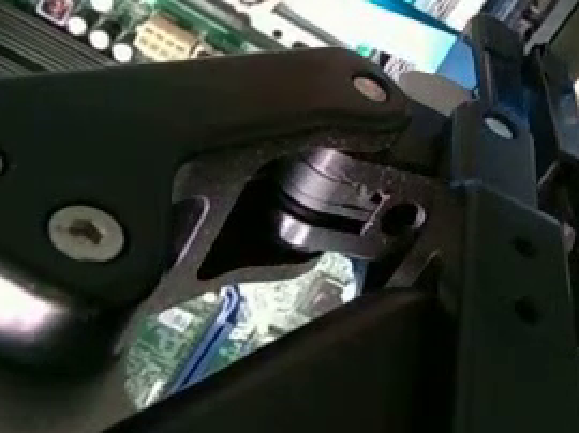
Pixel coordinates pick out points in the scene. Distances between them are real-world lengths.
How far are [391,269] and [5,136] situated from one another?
0.05 metres

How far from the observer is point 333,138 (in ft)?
0.34

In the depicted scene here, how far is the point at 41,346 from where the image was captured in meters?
0.07

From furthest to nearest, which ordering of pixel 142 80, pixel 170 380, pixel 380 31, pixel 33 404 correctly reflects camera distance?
pixel 170 380 > pixel 380 31 > pixel 142 80 > pixel 33 404

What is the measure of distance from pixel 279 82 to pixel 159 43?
229 millimetres

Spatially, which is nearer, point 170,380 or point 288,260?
point 288,260

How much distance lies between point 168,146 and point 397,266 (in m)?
0.04

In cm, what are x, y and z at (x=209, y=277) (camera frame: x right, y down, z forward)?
(-0.9, 0.7, 10.8)

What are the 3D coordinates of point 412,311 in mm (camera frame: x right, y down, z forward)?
(13, 10, 88)

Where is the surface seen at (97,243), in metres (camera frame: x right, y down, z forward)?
(-0.016, 0.002, 0.076)

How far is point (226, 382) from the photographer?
0.07m

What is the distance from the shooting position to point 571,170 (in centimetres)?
12.4

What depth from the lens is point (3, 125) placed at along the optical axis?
0.267ft

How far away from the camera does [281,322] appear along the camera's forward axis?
396 mm

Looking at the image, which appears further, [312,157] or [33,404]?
[312,157]

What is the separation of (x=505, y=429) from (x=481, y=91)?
75 millimetres

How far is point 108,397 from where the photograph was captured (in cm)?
7.6

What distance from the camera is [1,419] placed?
0.07 m

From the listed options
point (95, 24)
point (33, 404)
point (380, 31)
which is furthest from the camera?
point (95, 24)

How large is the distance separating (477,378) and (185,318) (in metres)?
0.34

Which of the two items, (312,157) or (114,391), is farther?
(312,157)

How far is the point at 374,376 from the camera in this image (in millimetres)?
79
